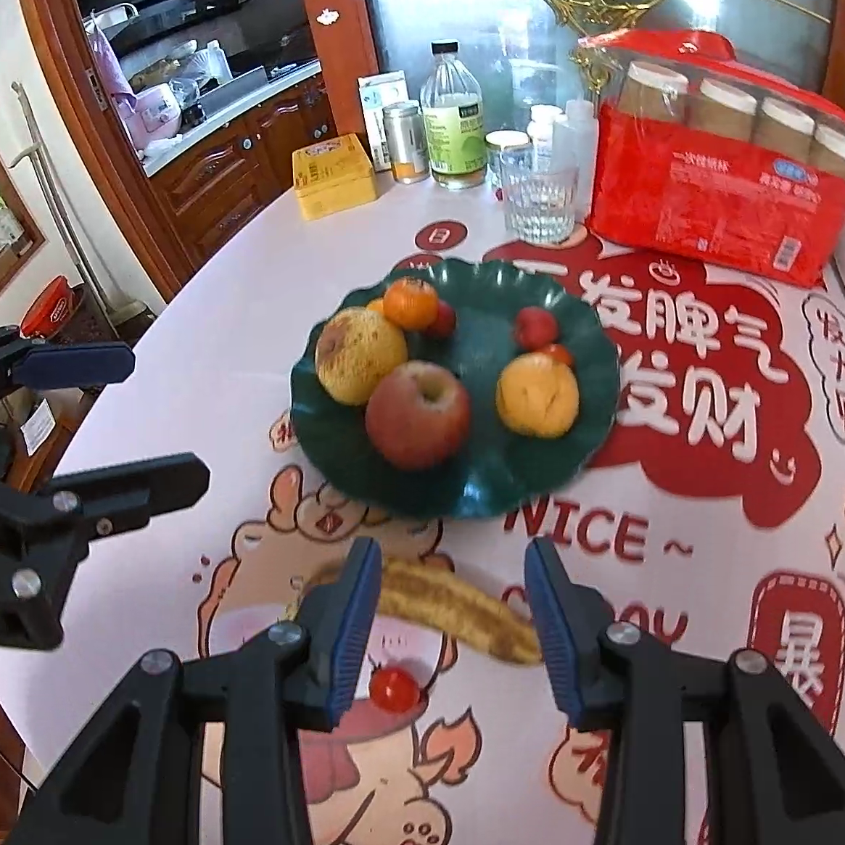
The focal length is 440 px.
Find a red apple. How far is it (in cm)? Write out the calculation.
Position in the image: (418, 413)
Edge pixels: (379, 452), (458, 379)
Apparent size = sqrt((458 - 379)^2 + (452 - 379)^2) = 108 px
Real size: about 6.5 cm
Depth = focal length * real size / apparent size = 440 * 6.5 / 108 = 26.5 cm
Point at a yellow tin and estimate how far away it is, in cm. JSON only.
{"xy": [335, 178], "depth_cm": 47.2}
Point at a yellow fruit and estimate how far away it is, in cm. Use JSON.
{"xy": [538, 395], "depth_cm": 26.2}
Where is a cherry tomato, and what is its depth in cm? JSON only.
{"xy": [394, 687], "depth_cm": 20.7}
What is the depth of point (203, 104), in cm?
96.8
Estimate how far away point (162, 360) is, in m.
0.400
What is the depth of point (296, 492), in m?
0.301
